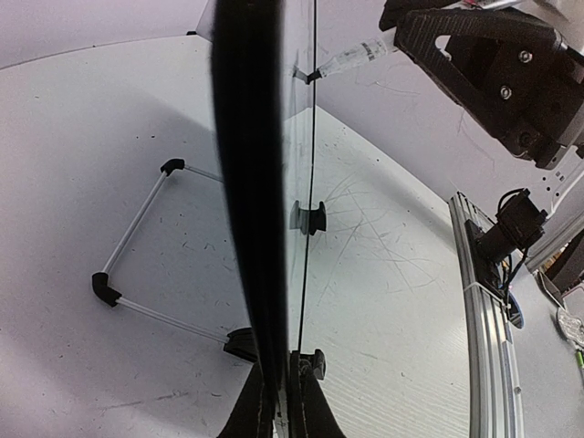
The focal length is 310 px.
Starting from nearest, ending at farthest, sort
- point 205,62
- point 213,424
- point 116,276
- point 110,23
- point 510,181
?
point 213,424
point 116,276
point 110,23
point 205,62
point 510,181

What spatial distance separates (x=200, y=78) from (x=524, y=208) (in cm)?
59.4

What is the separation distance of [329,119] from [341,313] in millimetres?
453

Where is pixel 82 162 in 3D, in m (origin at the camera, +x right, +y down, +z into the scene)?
(-0.188, -0.047, 0.246)

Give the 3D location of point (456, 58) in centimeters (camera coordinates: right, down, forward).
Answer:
(8.8, -7.9, 12.9)

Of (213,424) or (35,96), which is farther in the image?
(35,96)

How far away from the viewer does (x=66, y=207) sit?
20.8cm

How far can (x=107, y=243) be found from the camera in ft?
0.69

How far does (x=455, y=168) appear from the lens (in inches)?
24.81

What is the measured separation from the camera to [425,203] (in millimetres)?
567

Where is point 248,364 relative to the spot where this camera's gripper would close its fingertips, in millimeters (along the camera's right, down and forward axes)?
(-25, 55, 107)

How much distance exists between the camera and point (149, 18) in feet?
1.66

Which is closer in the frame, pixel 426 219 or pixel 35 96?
pixel 35 96

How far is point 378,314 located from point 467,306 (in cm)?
20.3

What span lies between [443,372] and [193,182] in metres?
0.34

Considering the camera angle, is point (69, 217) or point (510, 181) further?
point (510, 181)

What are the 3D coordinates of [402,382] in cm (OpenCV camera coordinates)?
(11.1, 15.9, 24.7)

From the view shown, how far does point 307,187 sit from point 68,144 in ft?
0.93

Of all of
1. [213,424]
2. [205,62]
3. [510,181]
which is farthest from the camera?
[510,181]

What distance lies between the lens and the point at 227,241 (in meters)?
0.27

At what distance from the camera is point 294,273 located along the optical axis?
283 mm

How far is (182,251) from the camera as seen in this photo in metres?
0.24

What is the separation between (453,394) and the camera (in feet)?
0.86

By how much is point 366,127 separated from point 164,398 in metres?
0.64

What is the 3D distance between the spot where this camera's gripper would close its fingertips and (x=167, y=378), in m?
0.12

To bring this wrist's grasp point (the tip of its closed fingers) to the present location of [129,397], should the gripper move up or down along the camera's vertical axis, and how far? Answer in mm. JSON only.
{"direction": "down", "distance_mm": 57}

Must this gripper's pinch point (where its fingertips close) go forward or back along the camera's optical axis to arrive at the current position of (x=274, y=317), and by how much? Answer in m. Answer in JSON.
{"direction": "back", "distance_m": 0.041}
